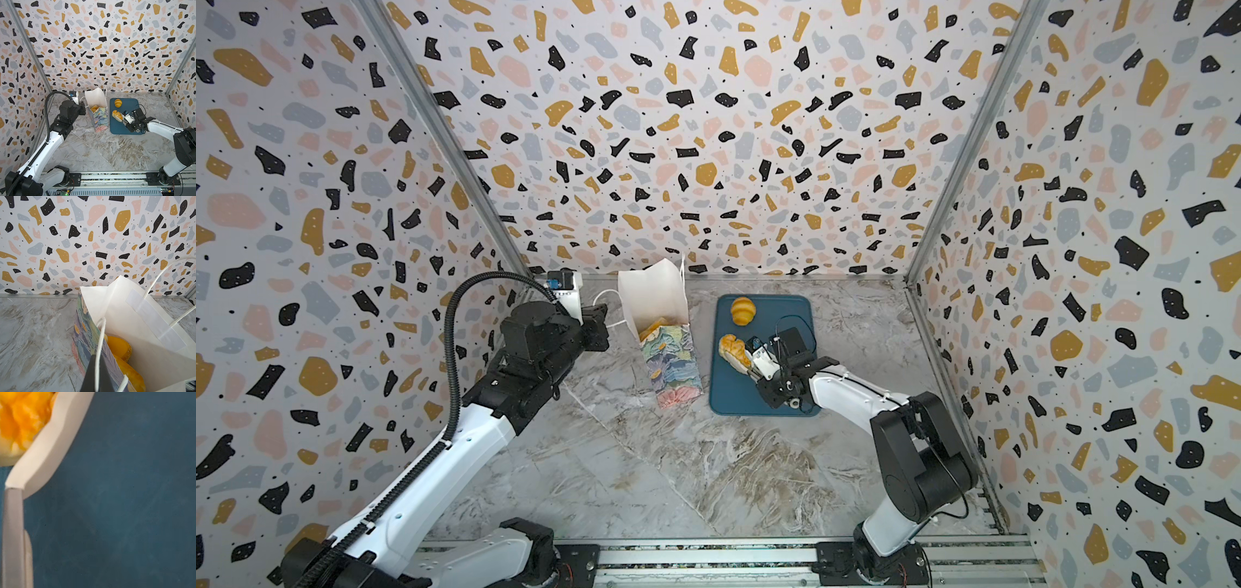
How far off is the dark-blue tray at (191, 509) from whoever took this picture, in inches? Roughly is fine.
7

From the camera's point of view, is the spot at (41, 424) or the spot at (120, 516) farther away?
spot at (120, 516)

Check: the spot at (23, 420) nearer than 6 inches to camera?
yes

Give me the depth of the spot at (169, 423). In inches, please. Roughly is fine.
7

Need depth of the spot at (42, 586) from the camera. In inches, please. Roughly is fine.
6

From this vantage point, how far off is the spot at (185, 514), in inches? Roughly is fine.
7

